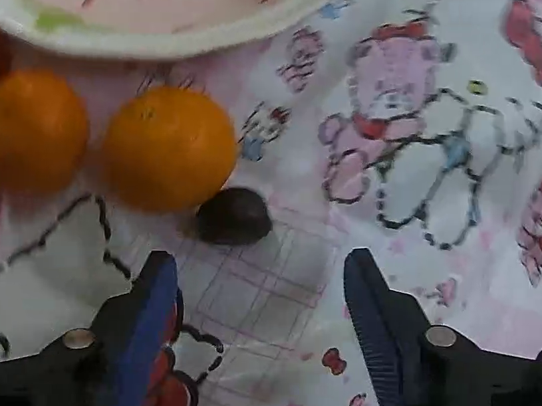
Would a gripper entering from the right border of the photo reach the orange near (167, 150) sooner than one entering from the left border?
no

If you ran np.fliplr on the photo, which side would the orange near (167, 150) appear on, left or right?
right

Turn the image upside down: which of the orange near (167, 150) or the dark grape near (231, 215) would now appear lower?
the orange

